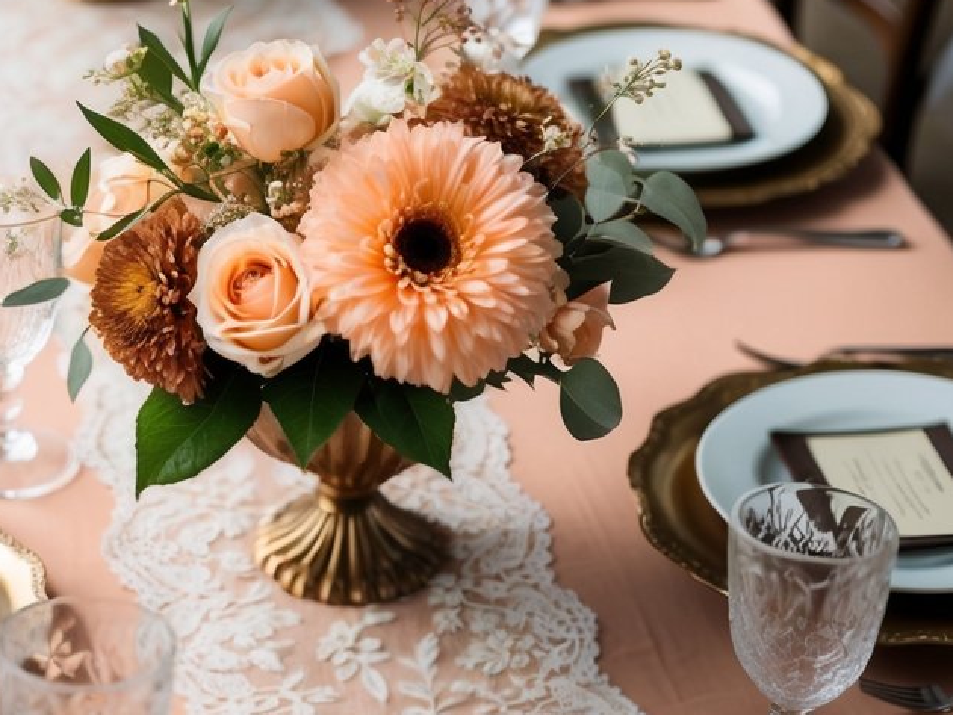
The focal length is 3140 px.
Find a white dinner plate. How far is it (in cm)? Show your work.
Location: (699, 49)
Opposite edges: (537, 49), (825, 118)
Size in the image = sqrt((825 - 537)^2 + (118 - 49)^2) = 296 px
True size: about 21.6 cm
Depth = focal length * true size / size in the image = 3140 * 21.6 / 296 = 229.1 cm
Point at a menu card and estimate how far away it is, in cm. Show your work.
Location: (672, 114)
Opposite edges: (581, 100), (746, 117)
Size in the image = sqrt((746 - 581)^2 + (117 - 100)^2) = 166 px
True size: about 11.7 cm
Depth = focal length * true size / size in the image = 3140 * 11.7 / 166 = 221.3 cm
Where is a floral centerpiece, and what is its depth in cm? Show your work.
Location: (354, 262)
Opposite edges: (17, 295), (701, 224)
Size in the image = sqrt((701 - 17)^2 + (295 - 224)^2) = 688 px
True size: about 36.5 cm
Depth = focal length * true size / size in the image = 3140 * 36.5 / 688 = 166.6 cm
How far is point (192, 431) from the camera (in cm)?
166.7
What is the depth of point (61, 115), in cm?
226.4
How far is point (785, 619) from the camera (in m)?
1.625
